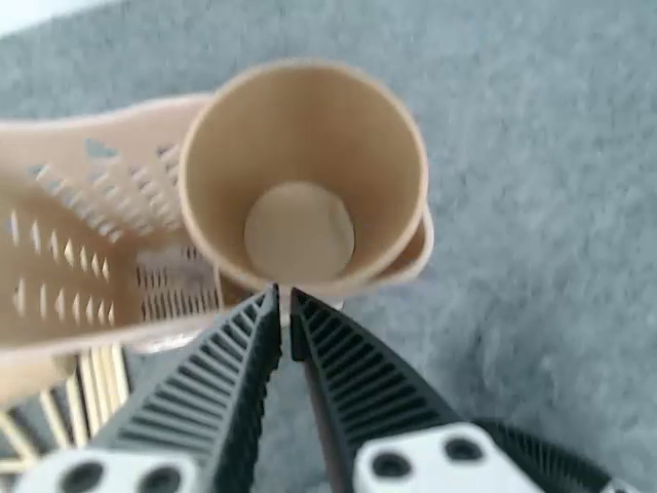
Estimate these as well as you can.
Q: What is the direct line distance between point (527,299) and point (528,231), in centimeters?
A: 4.9 centimetres
Q: Work out how far point (15,51) is from the camera's viewpoint. (in centimeters)
A: 33.9 centimetres
Q: How long would a straight line from point (40,406) to point (524,399) be, in centimeters?
A: 29.7 centimetres
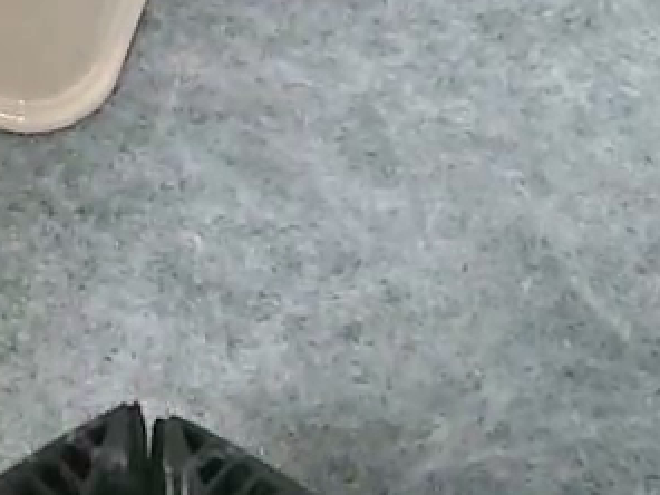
Q: What is the direct line distance between point (369,299) and point (79,306), in centimeters?
A: 5.5 centimetres
Q: Work out how far point (616,248) is from the camera's viewpoint. (in centimeters)
A: 20.4 centimetres
Q: How long would a straight line from point (161,264) to point (616,248) be, in centimeters?
A: 8.9 centimetres
